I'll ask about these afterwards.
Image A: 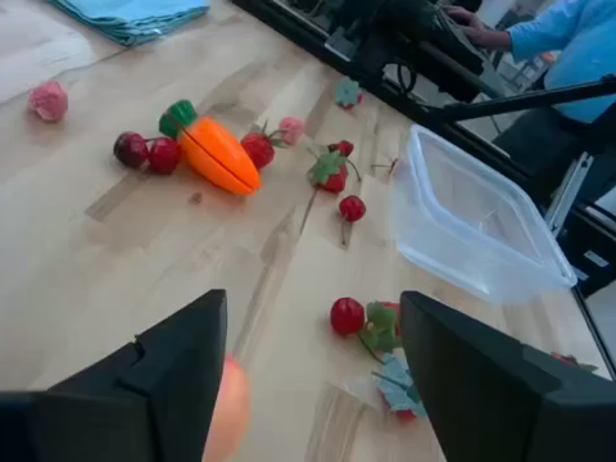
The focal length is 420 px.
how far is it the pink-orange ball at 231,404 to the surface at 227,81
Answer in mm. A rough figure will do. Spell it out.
four hundred one millimetres
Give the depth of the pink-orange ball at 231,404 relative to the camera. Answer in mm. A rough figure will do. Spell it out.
one hundred eighty-six millimetres
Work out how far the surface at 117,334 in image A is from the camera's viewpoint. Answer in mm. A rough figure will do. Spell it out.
two hundred eighteen millimetres
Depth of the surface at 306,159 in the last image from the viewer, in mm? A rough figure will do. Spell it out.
four hundred fifty-five millimetres
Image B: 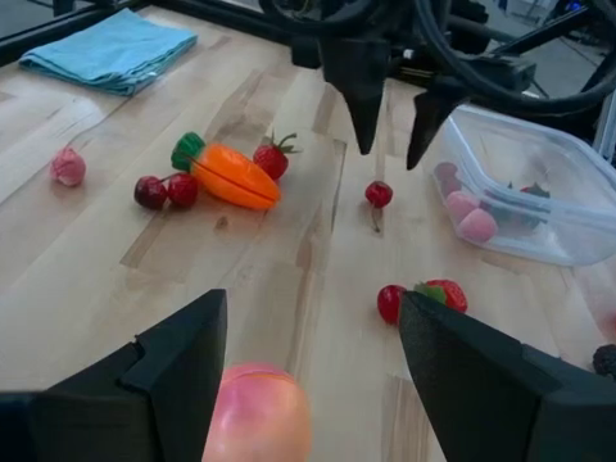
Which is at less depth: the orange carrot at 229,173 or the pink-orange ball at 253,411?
the pink-orange ball
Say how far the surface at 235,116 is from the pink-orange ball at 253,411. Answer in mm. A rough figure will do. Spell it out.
three hundred sixty-five millimetres
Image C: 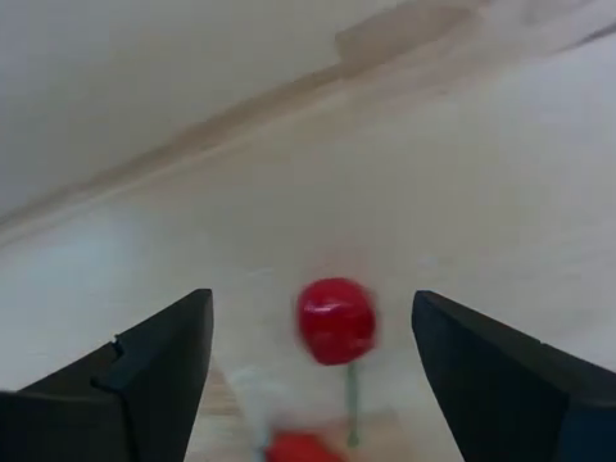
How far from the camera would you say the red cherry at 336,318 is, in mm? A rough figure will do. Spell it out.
one hundred twenty-three millimetres
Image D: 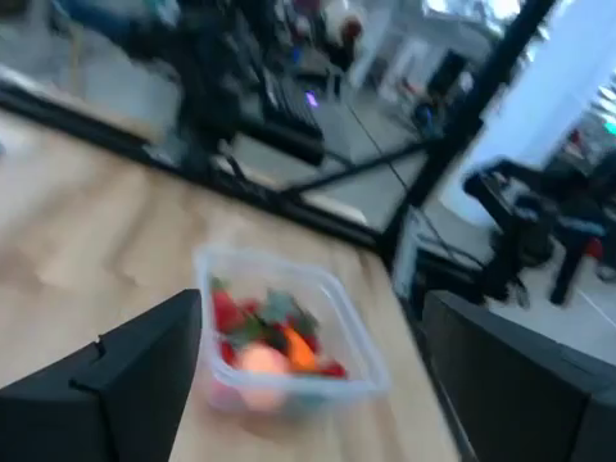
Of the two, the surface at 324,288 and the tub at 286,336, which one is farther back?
the surface at 324,288
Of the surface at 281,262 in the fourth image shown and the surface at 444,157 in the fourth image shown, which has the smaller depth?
the surface at 281,262 in the fourth image shown
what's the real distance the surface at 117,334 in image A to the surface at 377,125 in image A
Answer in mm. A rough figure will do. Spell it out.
five hundred eighteen millimetres
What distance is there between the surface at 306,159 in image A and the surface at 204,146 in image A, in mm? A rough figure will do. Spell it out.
one hundred fifty-four millimetres
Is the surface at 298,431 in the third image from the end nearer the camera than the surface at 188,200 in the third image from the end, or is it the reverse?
the surface at 298,431 in the third image from the end
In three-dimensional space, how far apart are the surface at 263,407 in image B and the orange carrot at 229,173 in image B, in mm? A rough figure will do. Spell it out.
one hundred ninety-seven millimetres
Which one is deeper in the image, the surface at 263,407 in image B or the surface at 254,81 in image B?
the surface at 254,81 in image B
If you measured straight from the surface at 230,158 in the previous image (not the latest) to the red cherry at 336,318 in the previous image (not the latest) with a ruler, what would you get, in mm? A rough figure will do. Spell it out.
fifty-five millimetres
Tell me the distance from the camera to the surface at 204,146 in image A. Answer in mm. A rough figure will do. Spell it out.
three hundred twenty-three millimetres
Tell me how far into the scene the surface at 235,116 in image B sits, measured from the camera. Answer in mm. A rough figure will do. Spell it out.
four hundred seventy-four millimetres
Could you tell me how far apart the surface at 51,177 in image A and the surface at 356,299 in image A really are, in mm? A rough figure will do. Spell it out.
two hundred forty millimetres
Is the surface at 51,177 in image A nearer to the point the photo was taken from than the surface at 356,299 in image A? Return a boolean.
true
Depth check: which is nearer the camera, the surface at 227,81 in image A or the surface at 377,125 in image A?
the surface at 227,81 in image A
